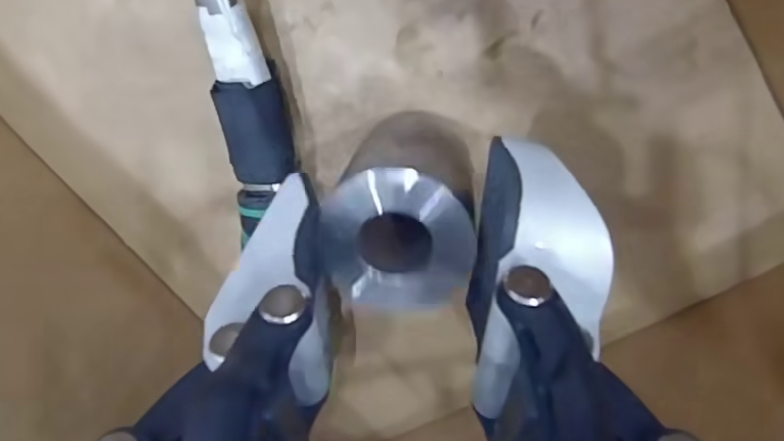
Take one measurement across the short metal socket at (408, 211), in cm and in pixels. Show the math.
True span ≈ 3.3 cm
Opposite edges: (321, 211), (472, 211)
Span in pixels = 472 - 321 = 151 px
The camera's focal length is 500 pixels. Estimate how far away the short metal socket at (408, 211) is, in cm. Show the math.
Distance from the camera = focal length * true span / span in pixels = 500 * 3.3 / 151 = 10.9 cm
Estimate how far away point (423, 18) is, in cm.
14.7
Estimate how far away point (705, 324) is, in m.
0.168
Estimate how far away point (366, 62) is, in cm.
15.4
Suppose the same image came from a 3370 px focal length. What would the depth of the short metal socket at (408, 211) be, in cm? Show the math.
Distance from the camera = focal length * true span / span in pixels = 3370 * 3.3 / 151 = 73.6 cm
